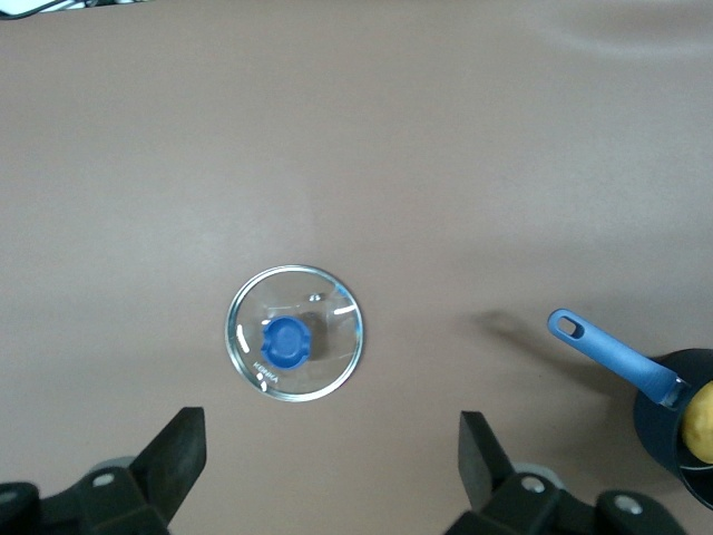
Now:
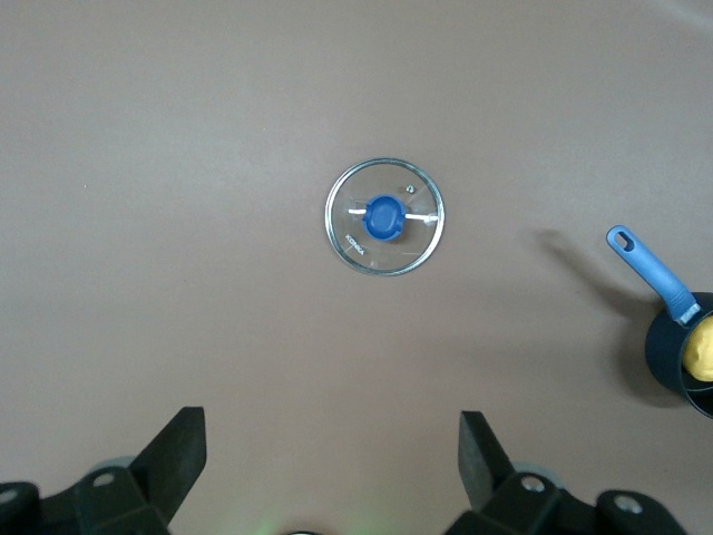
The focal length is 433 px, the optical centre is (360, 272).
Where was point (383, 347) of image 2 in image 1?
[326, 480]
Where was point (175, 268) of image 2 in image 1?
[72, 432]
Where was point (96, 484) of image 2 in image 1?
on the gripper
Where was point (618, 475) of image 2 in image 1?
out of view
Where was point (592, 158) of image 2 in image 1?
[520, 219]
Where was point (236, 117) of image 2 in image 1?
[107, 252]
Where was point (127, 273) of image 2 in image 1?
[19, 449]
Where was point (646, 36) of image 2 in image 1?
[548, 72]
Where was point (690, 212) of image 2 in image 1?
[649, 258]
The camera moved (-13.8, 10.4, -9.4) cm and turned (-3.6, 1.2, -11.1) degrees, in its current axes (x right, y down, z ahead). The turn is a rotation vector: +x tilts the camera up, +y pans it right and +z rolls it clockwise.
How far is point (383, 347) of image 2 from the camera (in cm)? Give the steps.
In image 1: (326, 480)
Lens distortion: small
Corrected for the turn = (326, 480) rotated by (3.6, -1.2, 11.1) degrees = (282, 437)
Shift in x = 282 - 383 = -101 px
Pixels from centre = 282 - 360 = -78 px
Depth = (focal length × move right - pixels from centre × move ahead) / shift = (433 × (-13.8) - (-78) × (-9.4)) / (-101) = (-5975.4 - 733.2) / (-101) = -6708.6 / (-101) = 66.4 cm
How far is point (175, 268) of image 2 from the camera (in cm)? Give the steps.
In image 1: (72, 432)
Lens distortion: small
Corrected for the turn = (72, 432) rotated by (3.6, -1.2, 11.1) degrees = (41, 345)
Shift in x = 41 - 175 = -134 px
Pixels from centre = 41 - 360 = -319 px
Depth = (focal length × move right - pixels from centre × move ahead) / shift = (433 × (-13.8) - (-319) × (-9.4)) / (-134) = (-5975.4 - 2998.6) / (-134) = -8974 / (-134) = 67.0 cm
